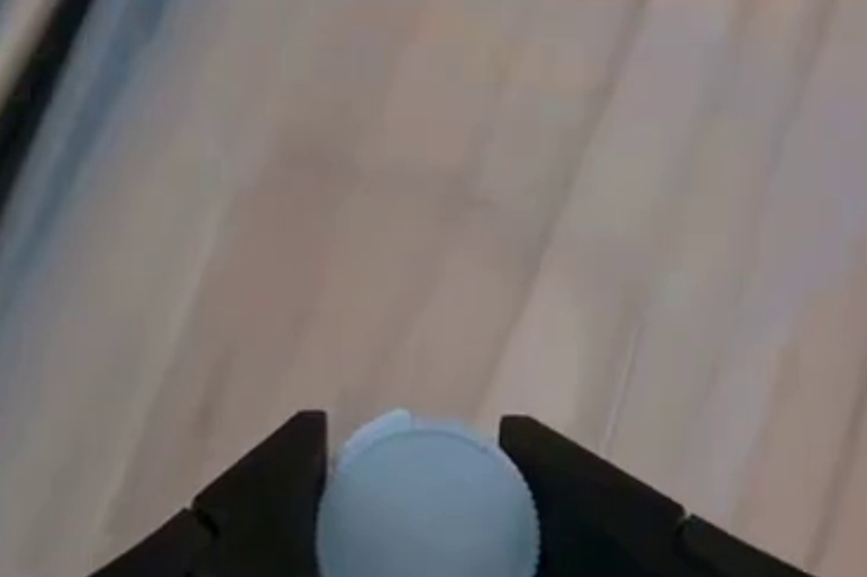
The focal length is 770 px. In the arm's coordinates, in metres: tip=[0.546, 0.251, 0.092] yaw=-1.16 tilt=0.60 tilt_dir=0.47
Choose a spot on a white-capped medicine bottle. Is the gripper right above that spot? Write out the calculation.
White-capped medicine bottle: at (420, 535)
Going straight down, the gripper lands at: (426, 457)
Offset right in the picture: about -0.002 m
Offset up in the picture: about -0.010 m
Picture right, in the arm's axes = (cos(yaw), sin(yaw)) = (cos(-1.16), sin(-1.16)) = (0.399, -0.917)
Picture up, in the arm's axes = (-sin(yaw), cos(yaw)) = (0.917, 0.399)
Move = offset right * picture right + offset up * picture up = -0.002 * (0.399, -0.917) + (-0.010) * (0.917, 0.399) = (-0.010, -0.002) m
New position = tip + move = (0.546, 0.251) + (-0.010, -0.002) = (0.536, 0.249) m
Distance to move = sqrt((-0.010)^2 + (-0.002)^2) = 0.010 m
Lined up (within 0.02 m)? 0.010 < 0.02, so yes
